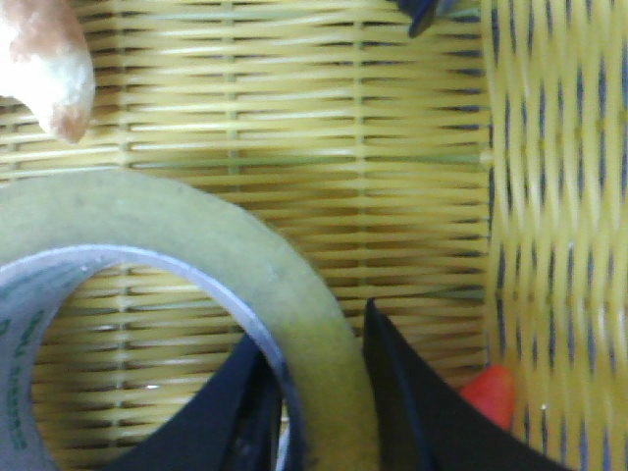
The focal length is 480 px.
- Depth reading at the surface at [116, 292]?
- 14.4cm
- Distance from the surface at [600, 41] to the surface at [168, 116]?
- 11.4cm
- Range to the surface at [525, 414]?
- 13.0cm
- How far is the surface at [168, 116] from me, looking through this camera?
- 14.6cm
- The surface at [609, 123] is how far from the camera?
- 10.8cm
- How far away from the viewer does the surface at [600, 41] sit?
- 11.0cm
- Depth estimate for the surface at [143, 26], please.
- 14.5cm
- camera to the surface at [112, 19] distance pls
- 14.5cm
